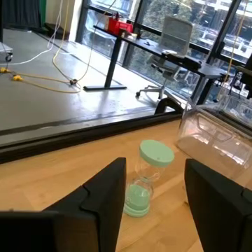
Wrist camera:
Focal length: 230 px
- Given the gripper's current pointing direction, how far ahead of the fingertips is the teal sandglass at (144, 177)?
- 0.15 meters
